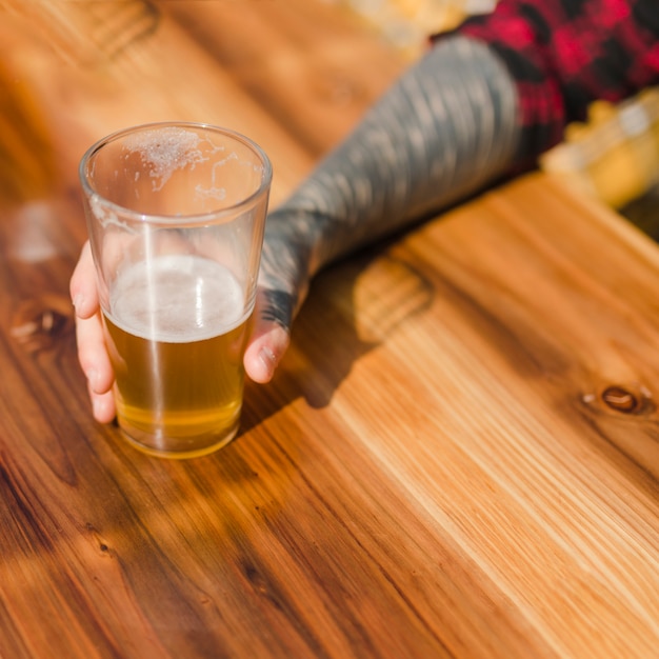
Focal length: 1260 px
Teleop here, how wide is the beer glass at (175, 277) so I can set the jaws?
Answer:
2.8 inches
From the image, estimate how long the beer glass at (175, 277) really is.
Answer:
5.9 inches
